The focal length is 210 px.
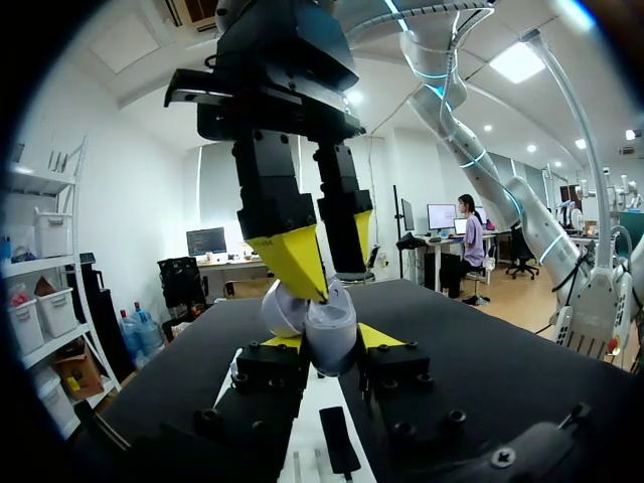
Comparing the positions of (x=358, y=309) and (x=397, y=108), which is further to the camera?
(x=397, y=108)

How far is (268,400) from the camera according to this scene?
0.057 metres

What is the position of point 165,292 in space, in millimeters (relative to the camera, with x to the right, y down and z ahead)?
(-1601, 450, 1541)

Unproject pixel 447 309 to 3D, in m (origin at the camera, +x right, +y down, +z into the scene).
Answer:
(0.261, 0.145, 0.414)

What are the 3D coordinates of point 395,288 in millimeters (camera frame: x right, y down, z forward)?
(204, 137, 648)

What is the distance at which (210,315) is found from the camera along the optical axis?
0.510 meters

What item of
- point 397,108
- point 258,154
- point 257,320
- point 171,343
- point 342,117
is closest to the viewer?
point 258,154

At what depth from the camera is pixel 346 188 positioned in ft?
0.404

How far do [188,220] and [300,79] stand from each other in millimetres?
3247

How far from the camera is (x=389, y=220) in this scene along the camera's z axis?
2971 mm

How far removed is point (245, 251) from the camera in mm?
2585

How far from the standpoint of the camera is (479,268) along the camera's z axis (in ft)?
6.200

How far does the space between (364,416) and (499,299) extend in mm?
2565

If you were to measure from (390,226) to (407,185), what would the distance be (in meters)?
0.657

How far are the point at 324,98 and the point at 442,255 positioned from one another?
2.673 m

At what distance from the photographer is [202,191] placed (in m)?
2.587

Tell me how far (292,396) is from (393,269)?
3061mm

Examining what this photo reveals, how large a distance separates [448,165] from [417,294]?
3.270m

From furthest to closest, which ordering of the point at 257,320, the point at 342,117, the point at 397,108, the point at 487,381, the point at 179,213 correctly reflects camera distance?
the point at 179,213, the point at 397,108, the point at 257,320, the point at 487,381, the point at 342,117

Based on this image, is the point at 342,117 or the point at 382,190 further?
the point at 382,190

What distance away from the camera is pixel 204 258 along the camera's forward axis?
2.308m

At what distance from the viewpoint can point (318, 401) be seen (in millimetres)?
195

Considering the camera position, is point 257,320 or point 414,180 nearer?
point 257,320
